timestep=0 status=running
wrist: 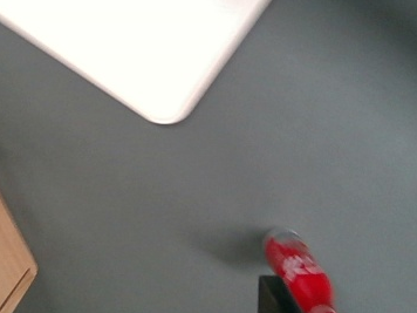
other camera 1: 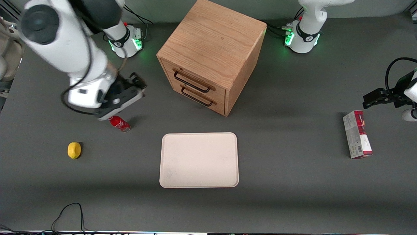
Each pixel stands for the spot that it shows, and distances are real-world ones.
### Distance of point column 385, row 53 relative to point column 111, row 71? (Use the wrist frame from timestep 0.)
Around 33.7 centimetres.

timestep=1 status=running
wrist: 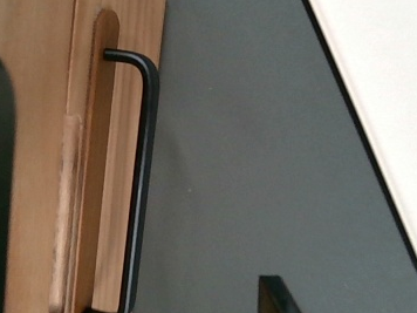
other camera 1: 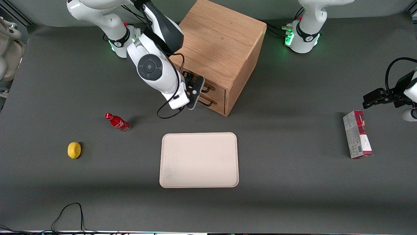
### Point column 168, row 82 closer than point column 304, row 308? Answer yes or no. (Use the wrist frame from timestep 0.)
No.

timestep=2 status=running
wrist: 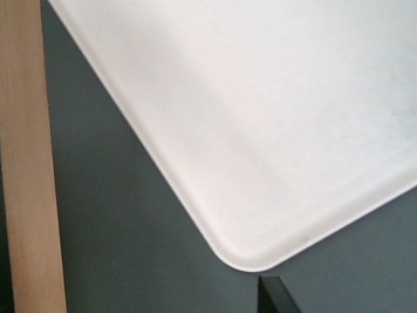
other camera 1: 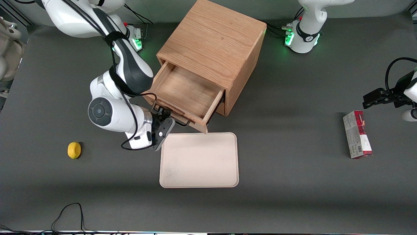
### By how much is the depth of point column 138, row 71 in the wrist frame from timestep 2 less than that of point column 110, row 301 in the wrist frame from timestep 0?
23.5 centimetres.

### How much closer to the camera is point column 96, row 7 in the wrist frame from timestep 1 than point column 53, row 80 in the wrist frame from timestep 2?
16.6 centimetres.

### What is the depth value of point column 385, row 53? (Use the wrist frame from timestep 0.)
Around 57.5 centimetres.

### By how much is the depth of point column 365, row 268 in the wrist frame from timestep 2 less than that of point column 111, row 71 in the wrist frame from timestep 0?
17.1 centimetres.

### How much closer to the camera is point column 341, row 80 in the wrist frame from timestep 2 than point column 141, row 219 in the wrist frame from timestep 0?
23.5 centimetres.

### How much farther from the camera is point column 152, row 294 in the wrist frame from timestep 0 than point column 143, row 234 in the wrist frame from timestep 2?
21.7 centimetres.

